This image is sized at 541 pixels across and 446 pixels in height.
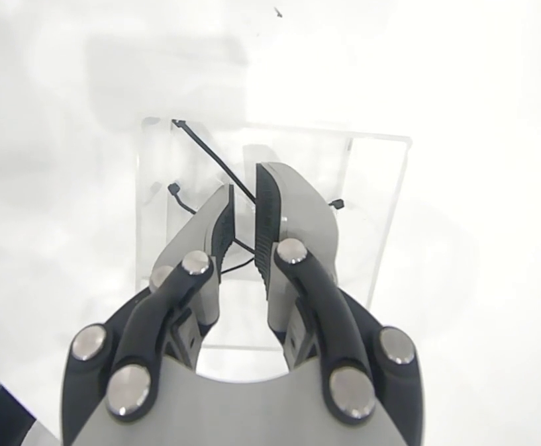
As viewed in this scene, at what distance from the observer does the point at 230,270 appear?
0.533 ft

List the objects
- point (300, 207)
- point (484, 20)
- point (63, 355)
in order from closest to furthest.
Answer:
point (300, 207), point (484, 20), point (63, 355)

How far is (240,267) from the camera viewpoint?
16.3 centimetres

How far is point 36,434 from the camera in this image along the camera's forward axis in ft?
3.484

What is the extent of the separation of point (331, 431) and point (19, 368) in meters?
0.209

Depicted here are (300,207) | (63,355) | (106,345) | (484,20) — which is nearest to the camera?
(106,345)

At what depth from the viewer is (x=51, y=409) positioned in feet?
0.648

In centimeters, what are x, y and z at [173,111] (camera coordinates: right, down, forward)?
(-4.4, -5.1, 12.5)

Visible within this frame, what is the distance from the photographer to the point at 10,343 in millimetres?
172

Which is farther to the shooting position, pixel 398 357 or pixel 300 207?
pixel 300 207

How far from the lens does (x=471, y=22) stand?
12.5 cm

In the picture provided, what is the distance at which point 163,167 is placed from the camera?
13.6 cm

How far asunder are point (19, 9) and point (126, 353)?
5.49 inches

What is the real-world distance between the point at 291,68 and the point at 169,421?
0.127 meters

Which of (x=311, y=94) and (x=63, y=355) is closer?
(x=311, y=94)

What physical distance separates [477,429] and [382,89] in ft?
0.792

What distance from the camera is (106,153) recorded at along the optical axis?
130mm

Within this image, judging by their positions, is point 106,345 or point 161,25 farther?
point 161,25

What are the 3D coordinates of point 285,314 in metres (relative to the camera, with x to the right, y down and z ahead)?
(0.004, 0.025, 0.089)

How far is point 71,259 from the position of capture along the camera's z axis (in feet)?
0.498

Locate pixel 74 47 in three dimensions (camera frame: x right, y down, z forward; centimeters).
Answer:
(-8.4, -7.5, 10.9)

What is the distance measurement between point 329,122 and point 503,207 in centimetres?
10.5

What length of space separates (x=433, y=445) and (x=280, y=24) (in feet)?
0.940
